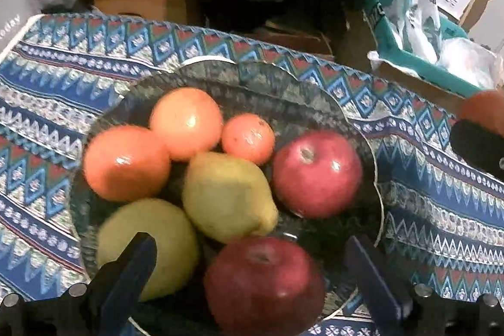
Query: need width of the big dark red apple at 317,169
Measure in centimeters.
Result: Best guess: 6.7 centimeters.
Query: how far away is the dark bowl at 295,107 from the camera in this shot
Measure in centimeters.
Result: Roughly 25.3 centimeters from the viewpoint.
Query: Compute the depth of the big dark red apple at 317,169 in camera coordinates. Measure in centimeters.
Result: Around 17.7 centimeters.
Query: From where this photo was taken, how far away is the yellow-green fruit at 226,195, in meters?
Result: Roughly 0.171 meters.
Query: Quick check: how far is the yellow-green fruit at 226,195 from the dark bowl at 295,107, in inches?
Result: My estimate is 5.0 inches.
